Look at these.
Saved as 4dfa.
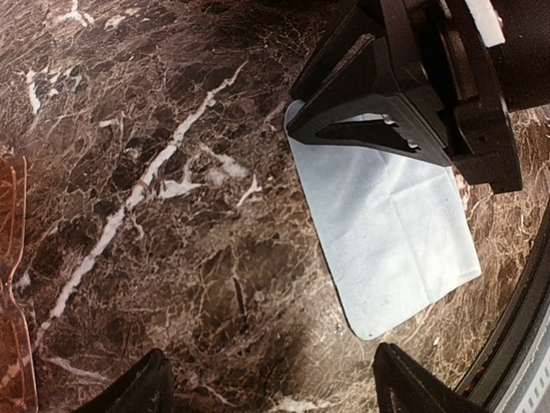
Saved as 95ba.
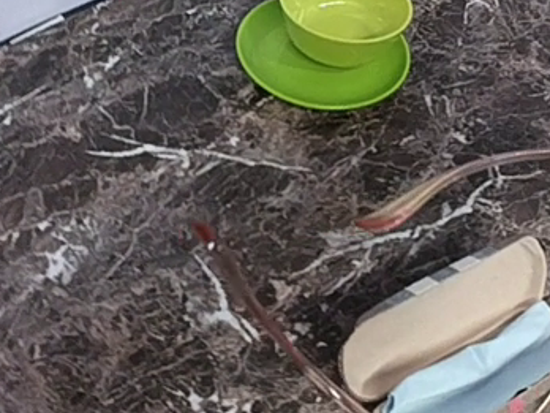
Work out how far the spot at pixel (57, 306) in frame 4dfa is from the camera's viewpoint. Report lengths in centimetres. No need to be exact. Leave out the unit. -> 11
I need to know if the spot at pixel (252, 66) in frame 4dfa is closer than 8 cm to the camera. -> No
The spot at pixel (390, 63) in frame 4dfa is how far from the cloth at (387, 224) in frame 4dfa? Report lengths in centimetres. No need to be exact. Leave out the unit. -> 10
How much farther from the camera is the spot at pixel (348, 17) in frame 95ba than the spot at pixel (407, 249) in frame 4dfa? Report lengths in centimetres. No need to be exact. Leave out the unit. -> 32
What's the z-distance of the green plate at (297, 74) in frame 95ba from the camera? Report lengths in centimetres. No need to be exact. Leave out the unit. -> 44
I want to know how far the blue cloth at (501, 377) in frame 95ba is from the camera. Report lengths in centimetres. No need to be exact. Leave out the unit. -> 30
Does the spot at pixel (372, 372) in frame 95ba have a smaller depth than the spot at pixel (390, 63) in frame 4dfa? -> No
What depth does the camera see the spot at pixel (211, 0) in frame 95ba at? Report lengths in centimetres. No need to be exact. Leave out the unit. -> 50
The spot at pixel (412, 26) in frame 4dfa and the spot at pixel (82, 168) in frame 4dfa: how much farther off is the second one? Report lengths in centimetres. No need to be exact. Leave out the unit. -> 6
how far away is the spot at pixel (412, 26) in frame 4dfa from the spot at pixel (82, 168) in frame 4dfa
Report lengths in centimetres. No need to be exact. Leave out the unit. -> 16
